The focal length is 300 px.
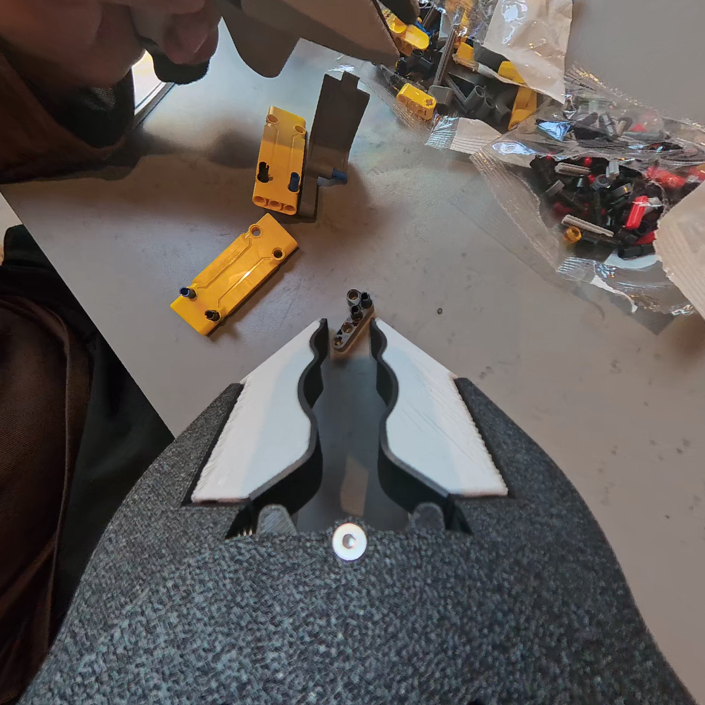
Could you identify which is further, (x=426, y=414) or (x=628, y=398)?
(x=628, y=398)

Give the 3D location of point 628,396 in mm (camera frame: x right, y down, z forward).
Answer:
(123, 19, 131)

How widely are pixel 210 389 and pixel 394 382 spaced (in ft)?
0.359

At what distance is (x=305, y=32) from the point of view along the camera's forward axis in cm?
11.6

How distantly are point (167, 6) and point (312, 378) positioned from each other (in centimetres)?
17.1

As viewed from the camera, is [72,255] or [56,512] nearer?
[72,255]

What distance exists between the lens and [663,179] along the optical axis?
0.450 ft

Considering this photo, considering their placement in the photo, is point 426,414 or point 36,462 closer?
point 426,414

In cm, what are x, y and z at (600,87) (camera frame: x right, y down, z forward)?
(13.9, -14.8, 16.6)

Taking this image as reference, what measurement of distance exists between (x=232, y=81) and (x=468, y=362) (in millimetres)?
252

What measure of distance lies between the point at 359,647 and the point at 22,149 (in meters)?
0.296

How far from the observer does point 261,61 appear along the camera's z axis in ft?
0.471

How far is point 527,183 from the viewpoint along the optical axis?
15.8cm

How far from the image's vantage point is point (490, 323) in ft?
0.482

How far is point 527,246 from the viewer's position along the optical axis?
0.153 m

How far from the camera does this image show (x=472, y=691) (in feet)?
0.122

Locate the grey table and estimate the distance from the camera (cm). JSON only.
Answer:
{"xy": [496, 381], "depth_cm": 14.0}

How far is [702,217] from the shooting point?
0.369ft
